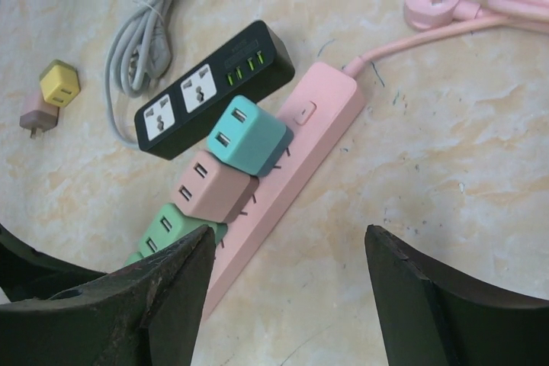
Q: To push the yellow plug off the farther of the photo's left and right edges, which side of it do I poke, left or right?
A: left
Q: Between the black power strip located at [247, 69] and the yellow plug, which has the larger pixel column number, counting from the image's left edge: the black power strip located at [247, 69] or the yellow plug?
A: the black power strip
Q: To make the black power strip located at [247, 69] as far from the camera as the yellow plug, which way would the black power strip located at [247, 69] need to move, toward the camera or away from the camera?
A: away from the camera
Q: Judging sizes from this photo as if everything were the same distance away, would you underestimate or overestimate the size of the yellow plug relative to the pink power strip located at [323, 104]?
A: underestimate
